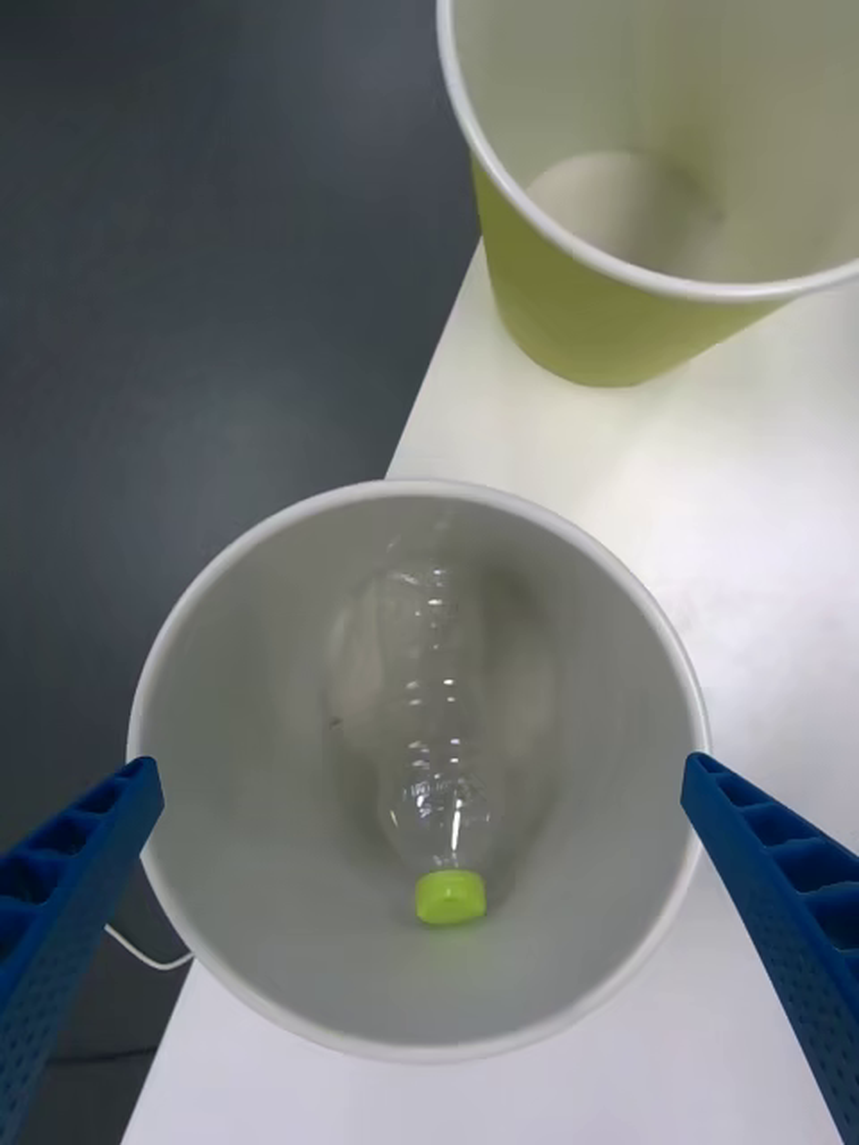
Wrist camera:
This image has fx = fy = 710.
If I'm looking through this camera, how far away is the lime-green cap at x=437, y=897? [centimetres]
30.5 centimetres, roughly.
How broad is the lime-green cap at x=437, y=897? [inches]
Probably around 1.2 inches.
